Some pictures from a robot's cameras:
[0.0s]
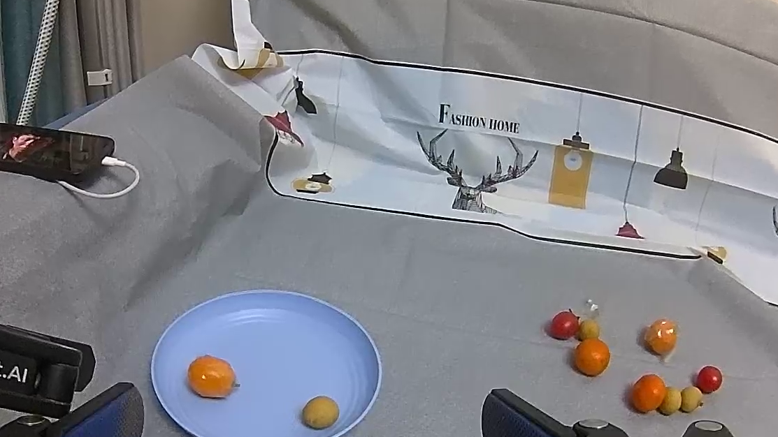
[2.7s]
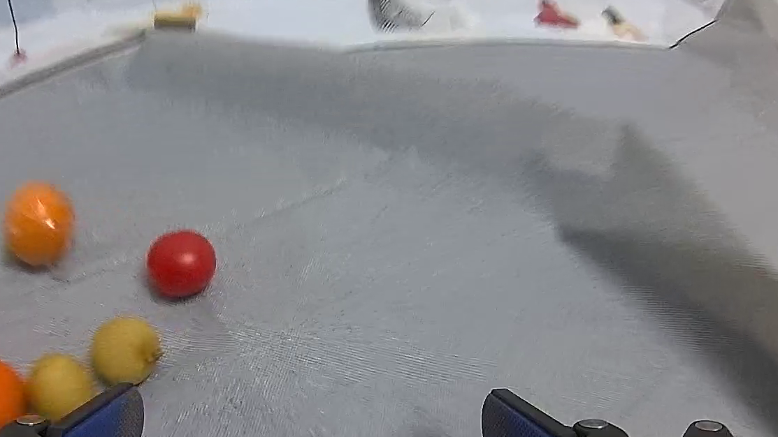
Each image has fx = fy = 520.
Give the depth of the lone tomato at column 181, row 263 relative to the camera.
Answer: Approximately 21.3 centimetres.
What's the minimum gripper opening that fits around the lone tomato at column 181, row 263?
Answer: Approximately 3.0 centimetres.
